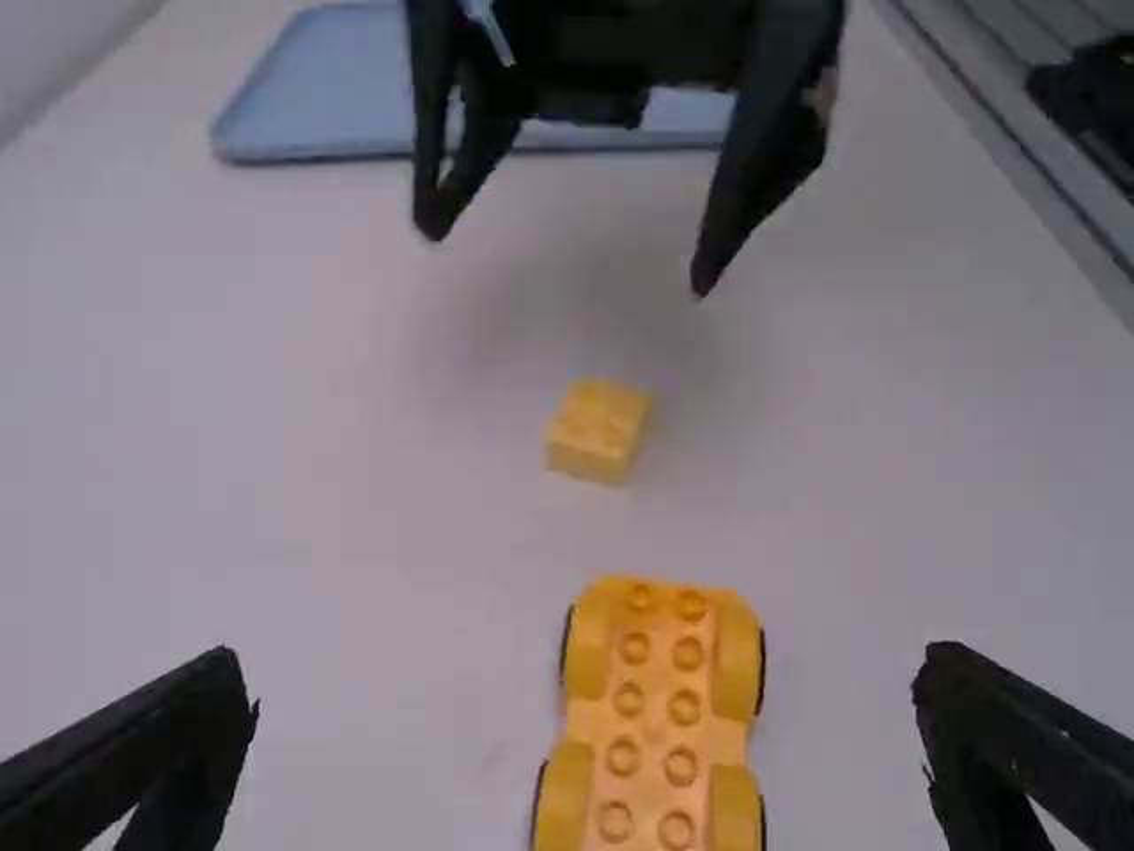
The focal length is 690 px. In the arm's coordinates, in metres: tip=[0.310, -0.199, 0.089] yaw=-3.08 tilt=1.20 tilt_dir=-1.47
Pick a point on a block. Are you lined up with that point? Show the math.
Block: at (598, 431)
Where the gripper would land, going straight down: below the picture
Gap right in the picture ≈ -0.004 m
Gap up in the picture ≈ 0.145 m
Picture right, in the arm's axes = (cos(yaw), sin(yaw)) = (cos(-3.08), sin(-3.08)) = (-0.998, -0.062)
Picture up, in the arm's axes = (-sin(yaw), cos(yaw)) = (0.062, -0.998)
Move = gap right × picture right + gap up × picture up = -0.004 × (-0.998, -0.062) + 0.145 × (0.062, -0.998) = (0.013, -0.144) m
Goal = tip + move = (0.310, -0.199) + (0.013, -0.144) = (0.323, -0.343) m
Distance to move = √(0.013² + (-0.144)²) = 0.145 m
Lined up (within 0.02 m)? 0.145 ≥ 0.02, so no
